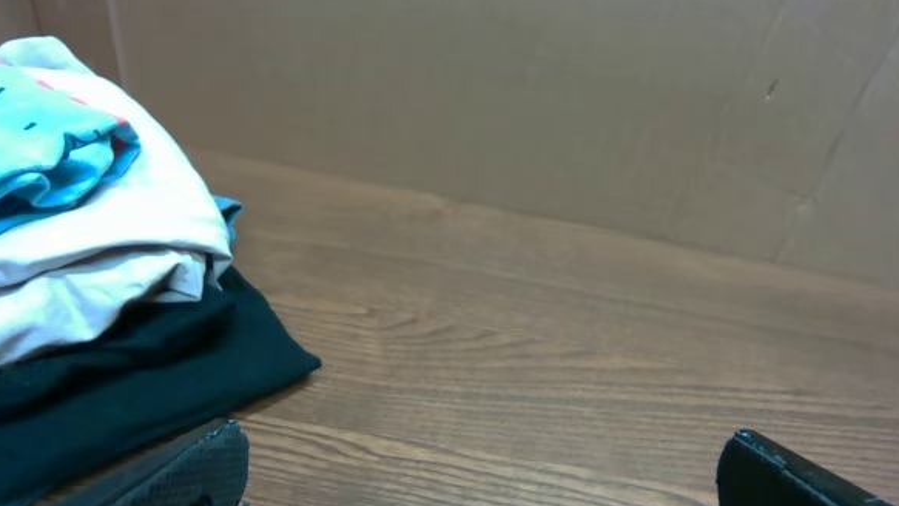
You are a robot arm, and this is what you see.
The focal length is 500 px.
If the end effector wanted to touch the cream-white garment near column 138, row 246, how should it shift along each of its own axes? Left by 6.9 in / down by 1.0 in / forward by 6.2 in.
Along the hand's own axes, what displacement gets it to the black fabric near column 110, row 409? Left by 7.3 in / down by 3.8 in / forward by 4.6 in.
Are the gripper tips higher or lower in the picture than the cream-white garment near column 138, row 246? Lower.
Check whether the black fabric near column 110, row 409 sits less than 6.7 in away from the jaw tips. Nope.
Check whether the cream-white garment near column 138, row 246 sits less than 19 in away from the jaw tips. Yep.
